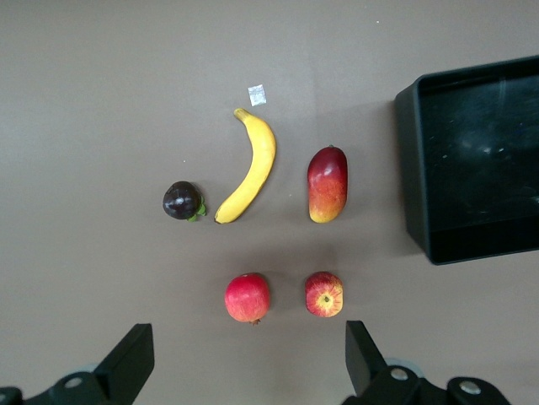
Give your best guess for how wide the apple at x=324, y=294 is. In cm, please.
6.1 centimetres
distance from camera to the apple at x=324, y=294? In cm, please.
52.6 centimetres
